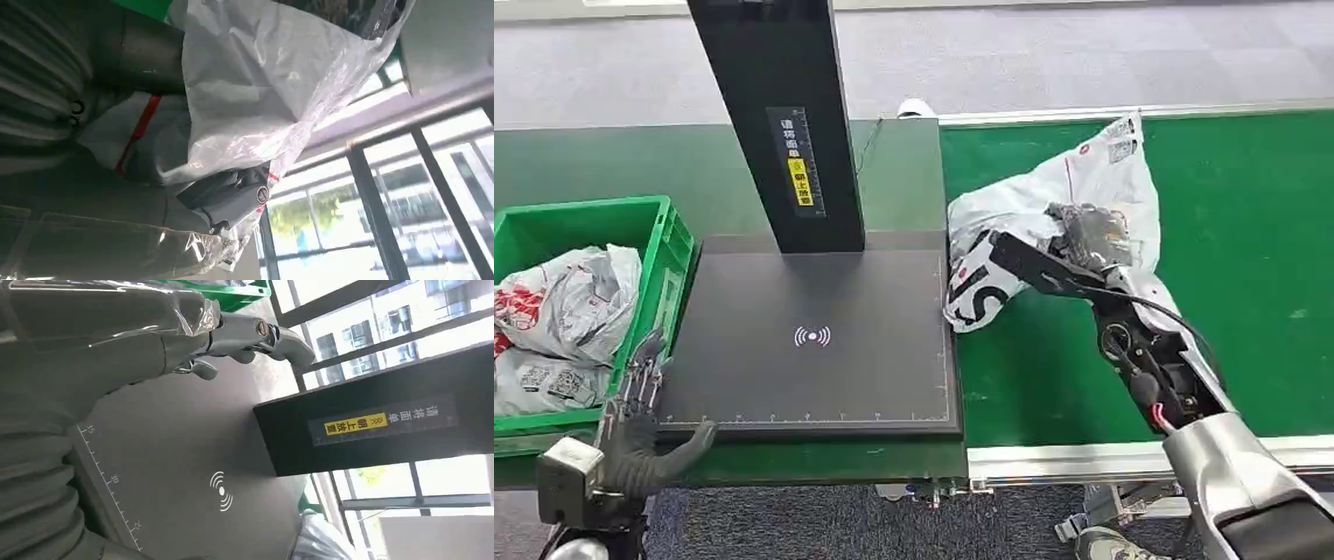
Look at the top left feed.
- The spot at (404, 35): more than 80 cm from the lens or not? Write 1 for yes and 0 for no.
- 0
